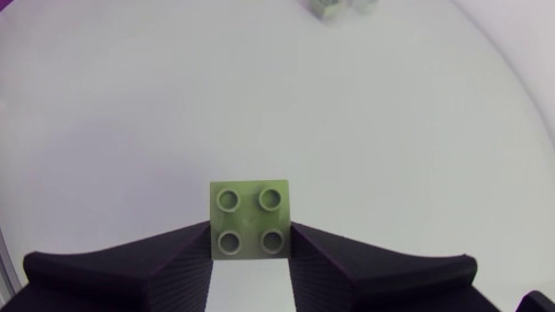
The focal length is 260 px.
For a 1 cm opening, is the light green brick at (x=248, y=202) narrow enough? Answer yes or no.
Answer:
no
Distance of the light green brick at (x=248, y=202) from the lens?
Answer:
10.2 cm
